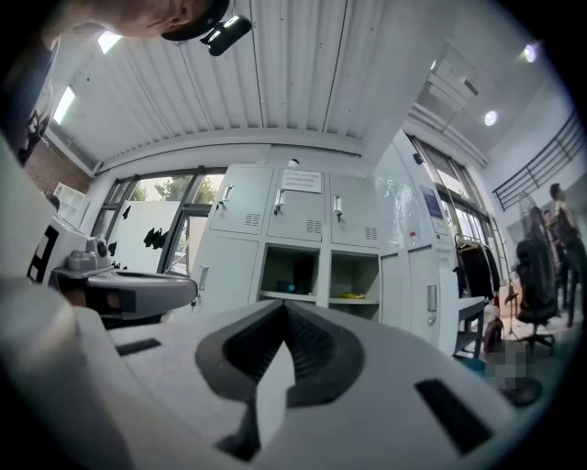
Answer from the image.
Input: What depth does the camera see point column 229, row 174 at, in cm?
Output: It's roughly 73.8 cm from the lens.
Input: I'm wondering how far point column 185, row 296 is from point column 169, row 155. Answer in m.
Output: They're about 2.401 m apart.
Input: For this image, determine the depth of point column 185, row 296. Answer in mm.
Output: Depth: 112 mm.
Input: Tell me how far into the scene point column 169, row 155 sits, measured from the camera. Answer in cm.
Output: 146.2 cm or so.
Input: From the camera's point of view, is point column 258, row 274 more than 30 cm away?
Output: Yes
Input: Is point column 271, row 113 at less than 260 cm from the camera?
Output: Yes
